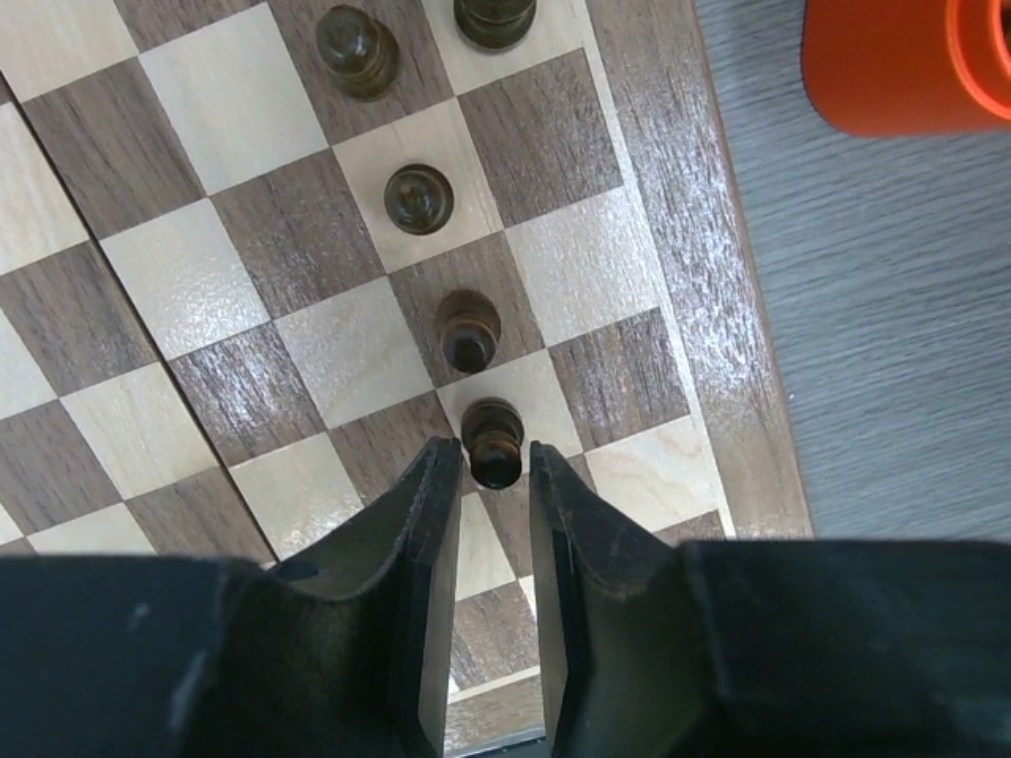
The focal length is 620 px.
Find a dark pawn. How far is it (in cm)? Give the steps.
Pixel: (493, 428)
Edge pixels: (463, 443), (522, 443)
Size in pixels = 522 − 463 = 59 px
Real size ≈ 1.4 cm
Depth = focal length × real size ÷ size in pixels = 620 × 1.4 ÷ 59 = 14.7 cm
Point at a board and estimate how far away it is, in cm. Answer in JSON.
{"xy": [239, 302], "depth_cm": 14.6}
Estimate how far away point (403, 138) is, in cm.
13.7
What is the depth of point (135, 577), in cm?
3.4
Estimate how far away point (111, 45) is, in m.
0.128
